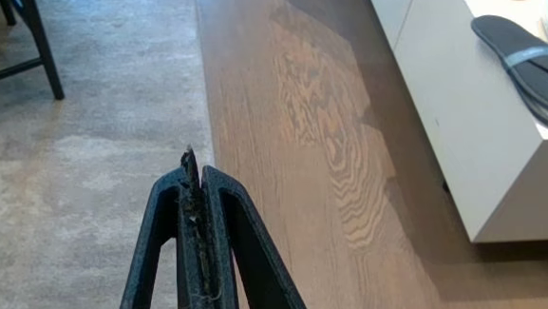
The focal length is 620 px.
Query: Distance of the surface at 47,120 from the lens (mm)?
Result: 1528 millimeters.
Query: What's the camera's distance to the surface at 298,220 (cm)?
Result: 142.0 centimeters.
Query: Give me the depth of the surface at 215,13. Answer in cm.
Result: 190.0 centimeters.
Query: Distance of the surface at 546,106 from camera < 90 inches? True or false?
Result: True.
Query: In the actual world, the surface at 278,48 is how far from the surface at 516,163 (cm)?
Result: 83.4 centimeters.
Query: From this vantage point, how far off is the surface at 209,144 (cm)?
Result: 152.5 centimeters.
